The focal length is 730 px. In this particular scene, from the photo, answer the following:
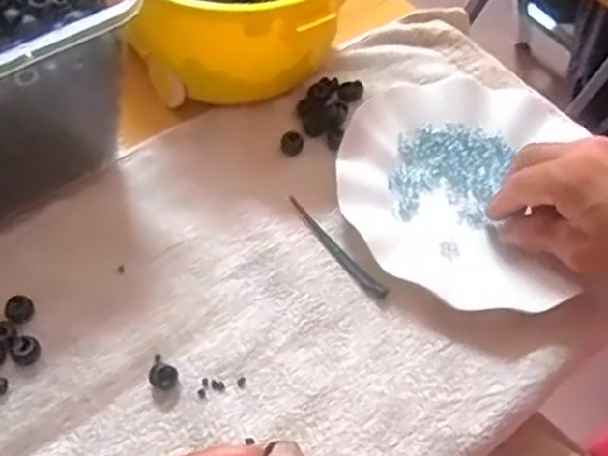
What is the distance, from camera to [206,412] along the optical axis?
15.58 inches

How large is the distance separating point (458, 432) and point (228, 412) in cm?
12.7

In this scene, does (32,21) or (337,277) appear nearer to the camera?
(32,21)

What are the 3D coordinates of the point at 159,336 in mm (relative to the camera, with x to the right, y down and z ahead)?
(-84, 63, 421)

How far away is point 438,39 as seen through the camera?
591 mm

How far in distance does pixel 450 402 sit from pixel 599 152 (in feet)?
0.528

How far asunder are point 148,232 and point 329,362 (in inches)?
5.50

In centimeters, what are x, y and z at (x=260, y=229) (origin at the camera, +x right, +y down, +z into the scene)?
(-2.8, 0.1, 46.2)

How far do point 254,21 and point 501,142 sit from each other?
196mm

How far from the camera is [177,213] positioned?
46.9 cm

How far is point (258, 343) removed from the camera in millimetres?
425

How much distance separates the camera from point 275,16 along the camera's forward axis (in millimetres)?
443

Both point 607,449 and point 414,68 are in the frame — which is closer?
point 607,449

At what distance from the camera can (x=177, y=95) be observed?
1.670 feet

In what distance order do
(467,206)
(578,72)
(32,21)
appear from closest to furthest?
1. (32,21)
2. (467,206)
3. (578,72)

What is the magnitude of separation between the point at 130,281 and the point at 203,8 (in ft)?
0.552

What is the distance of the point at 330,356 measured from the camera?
42.5 centimetres

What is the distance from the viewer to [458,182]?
50.2 centimetres

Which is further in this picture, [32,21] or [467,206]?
[467,206]

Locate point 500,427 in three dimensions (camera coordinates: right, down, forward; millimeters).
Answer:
(111, 113, 416)

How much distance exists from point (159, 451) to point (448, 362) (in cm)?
17.0

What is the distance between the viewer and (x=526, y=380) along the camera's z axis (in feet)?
1.402

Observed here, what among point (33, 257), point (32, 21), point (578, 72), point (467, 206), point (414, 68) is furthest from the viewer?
point (578, 72)
